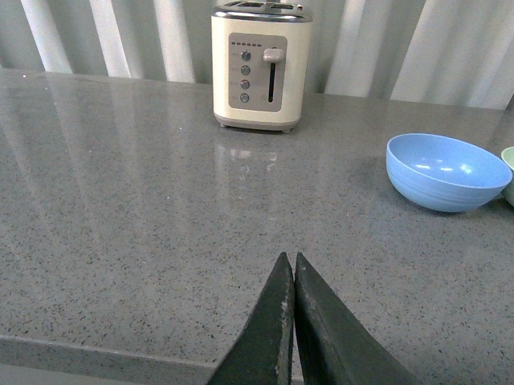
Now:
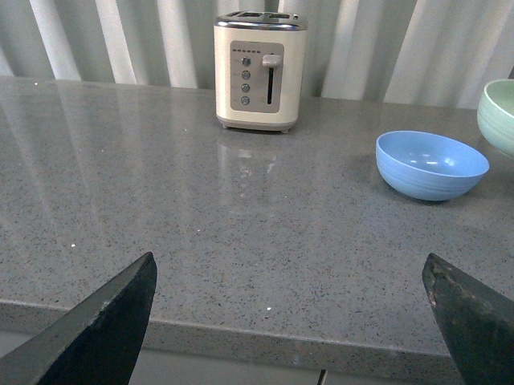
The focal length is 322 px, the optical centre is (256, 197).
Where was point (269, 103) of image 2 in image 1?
[270, 101]
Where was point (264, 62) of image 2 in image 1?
[265, 57]
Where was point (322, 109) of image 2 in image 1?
[326, 106]
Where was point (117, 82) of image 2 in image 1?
[110, 75]
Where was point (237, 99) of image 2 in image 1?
[236, 97]
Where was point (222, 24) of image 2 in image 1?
[220, 14]
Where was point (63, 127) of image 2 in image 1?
[50, 123]
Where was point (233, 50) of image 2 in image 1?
[232, 43]
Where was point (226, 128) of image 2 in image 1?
[224, 127]
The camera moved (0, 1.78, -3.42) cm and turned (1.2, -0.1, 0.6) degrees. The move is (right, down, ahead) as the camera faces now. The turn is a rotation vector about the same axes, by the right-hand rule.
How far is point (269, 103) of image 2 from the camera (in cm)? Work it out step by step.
Same point in image 1: (270, 101)
Lens distortion: small
Corrected for the turn = (270, 101) rotated by (-1.2, 0.1, -0.6) degrees = (270, 108)
Shift in y = 108 - 103 = 5 px, too small to triangulate
Depth by eye ≈ 53.8 cm
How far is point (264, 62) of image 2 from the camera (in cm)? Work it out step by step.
Same point in image 1: (265, 57)
Lens distortion: small
Corrected for the turn = (265, 57) rotated by (-1.2, 0.1, -0.6) degrees = (264, 65)
Shift in y = 65 - 62 = 3 px, too small to triangulate
Depth by eye ≈ 48.6 cm
